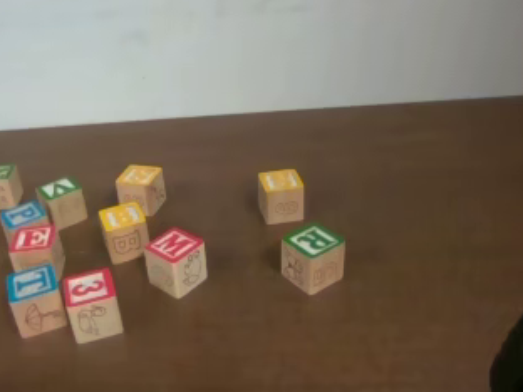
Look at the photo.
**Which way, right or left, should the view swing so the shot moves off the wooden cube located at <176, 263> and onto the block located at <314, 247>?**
Right

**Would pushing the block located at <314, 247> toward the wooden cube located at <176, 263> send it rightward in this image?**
No

